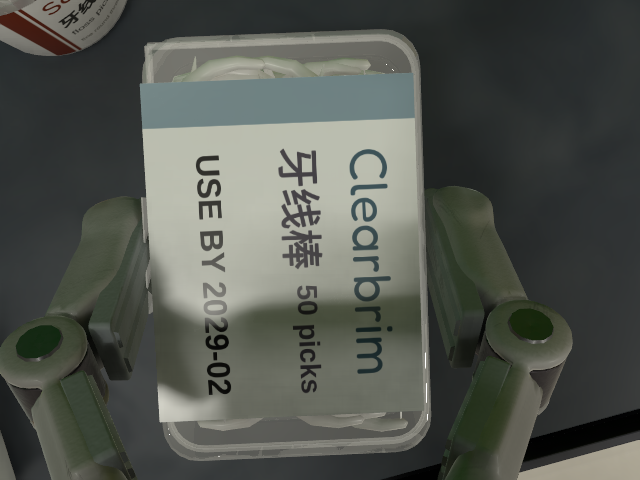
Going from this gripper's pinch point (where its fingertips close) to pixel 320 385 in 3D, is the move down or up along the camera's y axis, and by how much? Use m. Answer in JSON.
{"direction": "down", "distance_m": 0.028}

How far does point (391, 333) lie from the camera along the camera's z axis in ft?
0.37

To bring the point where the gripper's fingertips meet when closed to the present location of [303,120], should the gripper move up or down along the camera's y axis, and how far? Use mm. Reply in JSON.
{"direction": "up", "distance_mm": 22}

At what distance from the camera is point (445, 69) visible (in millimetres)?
196

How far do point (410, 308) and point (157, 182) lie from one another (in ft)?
0.17

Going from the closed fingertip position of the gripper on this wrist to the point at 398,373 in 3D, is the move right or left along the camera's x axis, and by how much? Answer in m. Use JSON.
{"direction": "right", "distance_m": 0.021}

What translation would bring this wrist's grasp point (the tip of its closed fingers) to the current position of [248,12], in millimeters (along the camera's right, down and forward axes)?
(-17, -74, 74)

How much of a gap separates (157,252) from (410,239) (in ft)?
0.16

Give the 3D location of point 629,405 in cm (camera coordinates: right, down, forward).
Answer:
(10.6, 5.7, 20.4)

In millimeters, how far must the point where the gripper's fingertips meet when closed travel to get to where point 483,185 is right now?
101

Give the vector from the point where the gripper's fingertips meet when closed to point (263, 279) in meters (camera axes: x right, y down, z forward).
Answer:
(-0.005, 0.007, -0.007)

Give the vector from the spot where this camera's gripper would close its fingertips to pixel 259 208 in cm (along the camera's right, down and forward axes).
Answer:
(-0.5, -0.6, -0.8)

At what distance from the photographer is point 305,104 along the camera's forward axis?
11.1 centimetres

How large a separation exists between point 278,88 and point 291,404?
60 millimetres

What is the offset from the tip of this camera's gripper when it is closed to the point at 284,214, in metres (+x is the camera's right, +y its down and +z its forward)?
(-0.001, -0.005, -0.008)

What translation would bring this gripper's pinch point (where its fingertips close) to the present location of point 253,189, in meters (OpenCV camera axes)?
(-0.006, -0.010, -0.008)

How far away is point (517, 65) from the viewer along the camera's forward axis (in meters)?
0.20

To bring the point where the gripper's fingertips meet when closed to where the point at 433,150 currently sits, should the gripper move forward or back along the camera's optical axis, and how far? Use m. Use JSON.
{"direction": "forward", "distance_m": 0.078}

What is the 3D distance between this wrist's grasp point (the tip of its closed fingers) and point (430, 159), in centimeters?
9.3

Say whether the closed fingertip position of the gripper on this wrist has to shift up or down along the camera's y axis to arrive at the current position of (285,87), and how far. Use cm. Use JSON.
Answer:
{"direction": "up", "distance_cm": 2.8}
